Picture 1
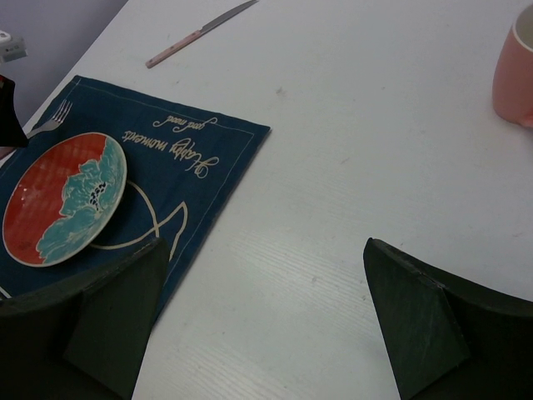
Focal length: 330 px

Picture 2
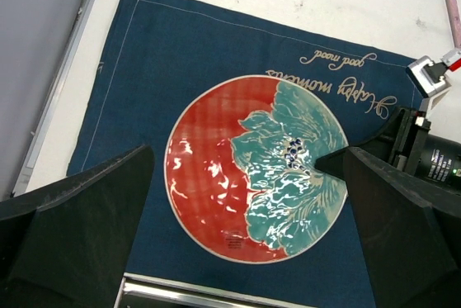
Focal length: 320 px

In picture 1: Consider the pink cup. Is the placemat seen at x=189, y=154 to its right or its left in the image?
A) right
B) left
B)
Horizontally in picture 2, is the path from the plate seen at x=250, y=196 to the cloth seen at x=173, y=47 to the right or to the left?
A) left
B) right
A)
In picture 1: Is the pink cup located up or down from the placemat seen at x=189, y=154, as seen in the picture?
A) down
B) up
B)
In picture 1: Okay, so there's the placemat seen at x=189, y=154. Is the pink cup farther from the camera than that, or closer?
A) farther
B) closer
B)
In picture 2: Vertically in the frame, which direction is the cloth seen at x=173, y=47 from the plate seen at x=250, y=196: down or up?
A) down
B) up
B)
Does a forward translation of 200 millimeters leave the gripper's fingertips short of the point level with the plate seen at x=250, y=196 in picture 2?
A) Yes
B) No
B)
